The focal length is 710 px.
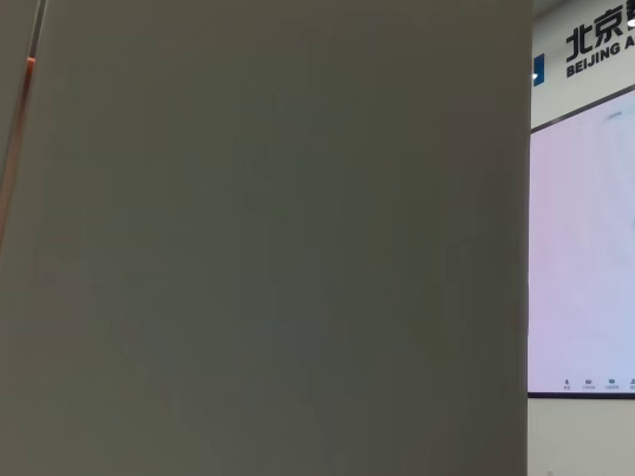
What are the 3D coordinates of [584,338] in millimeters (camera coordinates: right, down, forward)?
(2036, 764, 5501)

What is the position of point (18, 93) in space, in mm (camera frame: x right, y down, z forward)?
(-176, -85, 423)

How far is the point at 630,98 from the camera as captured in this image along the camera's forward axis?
5462 millimetres

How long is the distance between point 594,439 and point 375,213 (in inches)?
209.69

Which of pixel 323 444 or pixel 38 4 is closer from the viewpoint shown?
pixel 38 4

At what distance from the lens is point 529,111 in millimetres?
626

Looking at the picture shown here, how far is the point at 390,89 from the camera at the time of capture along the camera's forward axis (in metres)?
0.559

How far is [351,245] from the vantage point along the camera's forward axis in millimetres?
522

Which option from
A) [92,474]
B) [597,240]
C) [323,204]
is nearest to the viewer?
[92,474]

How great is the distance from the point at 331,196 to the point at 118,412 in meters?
0.207

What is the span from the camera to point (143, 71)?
463 millimetres

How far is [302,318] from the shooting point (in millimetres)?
495

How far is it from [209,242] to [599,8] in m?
6.277

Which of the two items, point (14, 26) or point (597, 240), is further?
point (597, 240)

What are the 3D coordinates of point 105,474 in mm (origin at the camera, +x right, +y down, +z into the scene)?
(-122, 136, 417)

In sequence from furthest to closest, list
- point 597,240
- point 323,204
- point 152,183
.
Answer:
1. point 597,240
2. point 323,204
3. point 152,183

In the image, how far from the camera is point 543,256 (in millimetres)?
5912

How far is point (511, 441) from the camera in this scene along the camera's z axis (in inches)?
22.33

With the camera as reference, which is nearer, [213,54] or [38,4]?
[38,4]

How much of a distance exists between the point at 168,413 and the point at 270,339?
0.082 m

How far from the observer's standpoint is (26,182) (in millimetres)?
418

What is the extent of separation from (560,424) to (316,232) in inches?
221.55

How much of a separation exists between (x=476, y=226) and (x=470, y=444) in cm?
17.0
